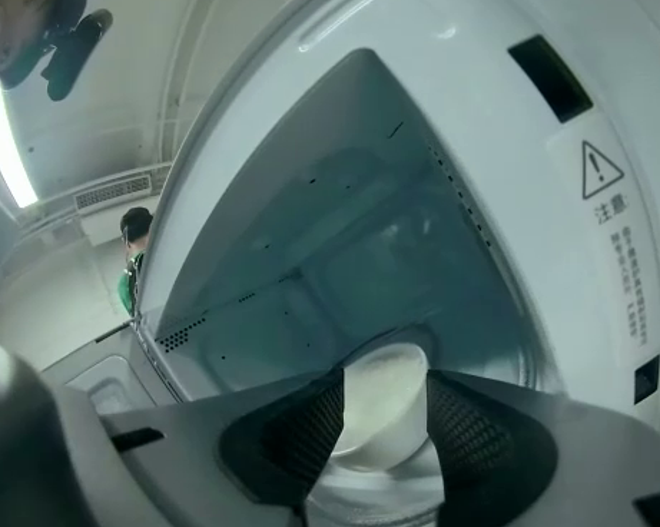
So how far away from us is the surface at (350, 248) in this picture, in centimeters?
Roughly 35.1 centimeters

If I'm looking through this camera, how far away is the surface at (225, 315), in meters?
Roughly 0.267 meters

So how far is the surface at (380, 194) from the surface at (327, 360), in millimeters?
Roughly 269 millimeters

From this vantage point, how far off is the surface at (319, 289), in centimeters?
Roughly 40.4 centimeters

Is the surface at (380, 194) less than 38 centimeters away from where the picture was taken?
Yes

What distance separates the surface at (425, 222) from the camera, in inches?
Roughly 10.9 inches

